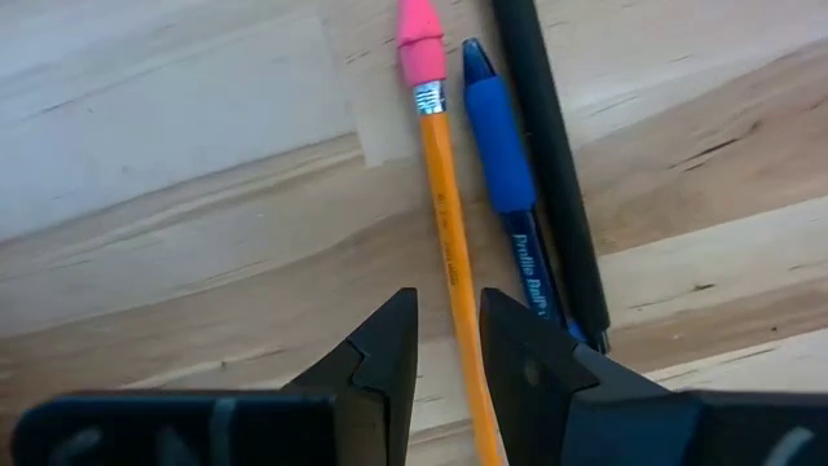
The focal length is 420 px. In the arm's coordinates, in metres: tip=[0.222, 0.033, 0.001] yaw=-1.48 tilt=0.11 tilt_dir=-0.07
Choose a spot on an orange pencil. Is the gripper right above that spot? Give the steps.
Orange pencil: at (445, 246)
Spot straight below the gripper: (451, 295)
Error right in the image ~ -0.002 m
Error up in the image ~ 0.014 m
Image right, in the arm's axes = (cos(yaw), sin(yaw)) = (cos(-1.48), sin(-1.48)) = (0.091, -0.996)
Image up, in the arm's axes = (-sin(yaw), cos(yaw)) = (0.996, 0.091)
Move = error right * image right + error up * image up = -0.002 * (0.091, -0.996) + 0.014 * (0.996, 0.091) = (0.014, 0.003) m
Goal = tip + move = (0.222, 0.033) + (0.014, 0.003) = (0.236, 0.036) m
Length of the move = sqrt(0.014**2 + 0.003**2) = 0.014 m
Lined up (within 0.02 m)? 0.014 < 0.02, so yes
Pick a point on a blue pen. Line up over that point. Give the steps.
Blue pen: at (509, 181)
Spot straight below the gripper: (451, 295)
Error right in the image ~ 0.014 m
Error up in the image ~ 0.032 m
Image right, in the arm's axes = (cos(yaw), sin(yaw)) = (cos(-1.48), sin(-1.48)) = (0.091, -0.996)
Image up, in the arm's axes = (-sin(yaw), cos(yaw)) = (0.996, 0.091)
Move = error right * image right + error up * image up = 0.014 * (0.091, -0.996) + 0.032 * (0.996, 0.091) = (0.033, -0.011) m
Goal = tip + move = (0.222, 0.033) + (0.033, -0.011) = (0.255, 0.022) m
Length of the move = sqrt(0.033**2 + (-0.011)**2) = 0.035 m
Lined up before moving (within 0.02 m)? 0.035 >= 0.02, so no
